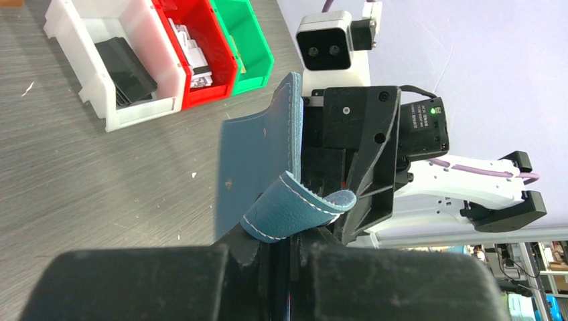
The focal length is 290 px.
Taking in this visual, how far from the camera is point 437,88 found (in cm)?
73.6

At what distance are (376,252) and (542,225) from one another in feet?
3.12

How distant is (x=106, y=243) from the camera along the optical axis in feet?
1.21

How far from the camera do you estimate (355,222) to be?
7.61 inches

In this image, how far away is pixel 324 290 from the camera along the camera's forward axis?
0.03 meters

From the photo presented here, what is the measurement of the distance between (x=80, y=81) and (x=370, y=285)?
468 millimetres

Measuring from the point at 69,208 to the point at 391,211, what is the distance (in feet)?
1.20

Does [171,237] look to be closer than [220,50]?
Yes

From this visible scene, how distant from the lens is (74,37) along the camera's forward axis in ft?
1.12

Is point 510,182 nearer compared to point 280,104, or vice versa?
point 280,104

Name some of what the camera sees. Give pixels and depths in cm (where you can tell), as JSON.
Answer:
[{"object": "white bin", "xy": [88, 80], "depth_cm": 36.7}, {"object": "holder", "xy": [258, 160]}]

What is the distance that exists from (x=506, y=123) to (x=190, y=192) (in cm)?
73.5

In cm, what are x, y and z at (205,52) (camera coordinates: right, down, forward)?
(-14.7, -20.6, 53.9)

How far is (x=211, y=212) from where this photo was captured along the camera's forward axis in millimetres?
504

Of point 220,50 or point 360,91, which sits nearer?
point 360,91

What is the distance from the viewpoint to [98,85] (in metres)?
0.35

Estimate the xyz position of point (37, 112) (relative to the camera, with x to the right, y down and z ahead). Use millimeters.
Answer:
(-298, -60, 346)

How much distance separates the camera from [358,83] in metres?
0.24
